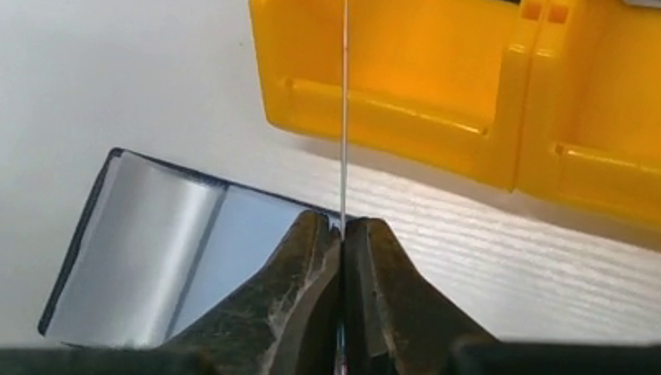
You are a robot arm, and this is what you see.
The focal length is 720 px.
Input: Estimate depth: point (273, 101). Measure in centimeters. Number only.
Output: 32.5
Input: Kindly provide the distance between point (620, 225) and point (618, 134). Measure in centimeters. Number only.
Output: 3.9
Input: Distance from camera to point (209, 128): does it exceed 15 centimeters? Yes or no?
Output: Yes
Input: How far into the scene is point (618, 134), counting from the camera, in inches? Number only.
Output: 11.9
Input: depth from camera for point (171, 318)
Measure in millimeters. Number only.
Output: 357
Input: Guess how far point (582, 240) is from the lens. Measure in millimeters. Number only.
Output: 301
